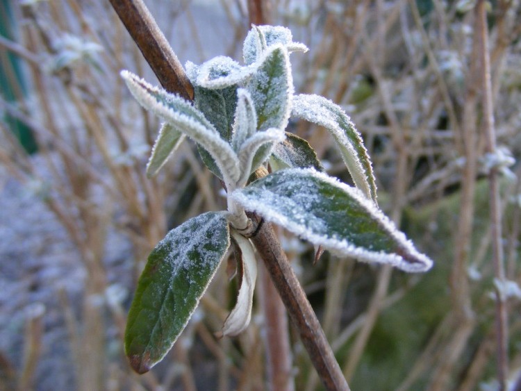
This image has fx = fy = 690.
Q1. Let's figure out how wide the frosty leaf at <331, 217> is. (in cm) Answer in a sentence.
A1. A grasp on the frosty leaf at <331, 217> requires a jaw opening of about 1.5 cm.

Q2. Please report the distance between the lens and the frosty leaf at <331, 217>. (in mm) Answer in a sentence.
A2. The distance between the lens and the frosty leaf at <331, 217> is 156 mm.

